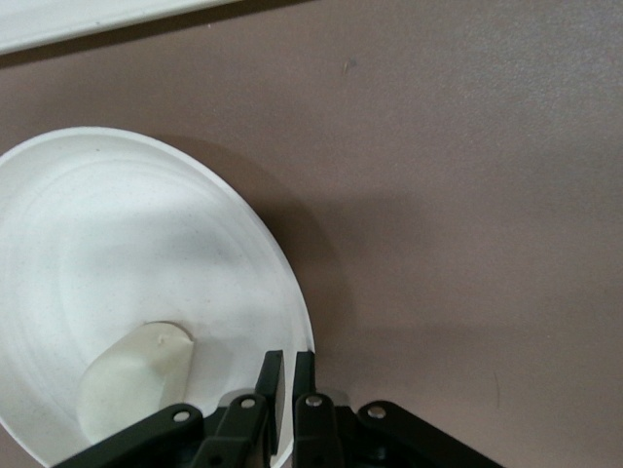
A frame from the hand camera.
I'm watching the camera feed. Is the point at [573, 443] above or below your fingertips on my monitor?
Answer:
below
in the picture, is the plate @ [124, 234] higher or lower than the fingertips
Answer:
higher
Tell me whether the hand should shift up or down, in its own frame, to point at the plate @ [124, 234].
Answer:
up
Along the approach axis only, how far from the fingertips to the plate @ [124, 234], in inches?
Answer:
1.1in
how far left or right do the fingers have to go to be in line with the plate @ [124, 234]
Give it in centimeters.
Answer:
left: 8.3cm
